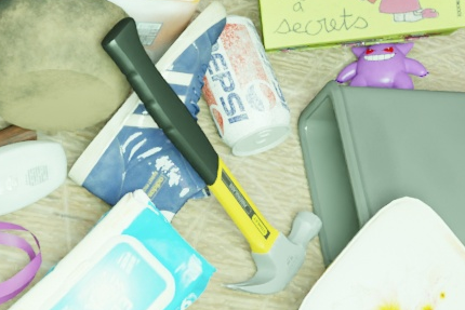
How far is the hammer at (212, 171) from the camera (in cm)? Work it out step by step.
Edges: (102, 42), (304, 258)
Physical size across the view ≈ 27.5 cm
Size in the image = √((304 − 102)² + (258 − 42)²) = 296 px
Focal length ≈ 990 px
Depth = focal length × physical size ÷ size in the image = 990 × 27.5 ÷ 296 = 92.0 cm
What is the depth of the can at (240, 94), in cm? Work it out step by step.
Edges: (227, 15), (280, 143)
Physical size across the view ≈ 14.7 cm
Size in the image = √((280 − 227)² + (143 − 15)²) = 139 px
Depth = focal length × physical size ÷ size in the image = 990 × 14.7 ÷ 139 = 104.7 cm
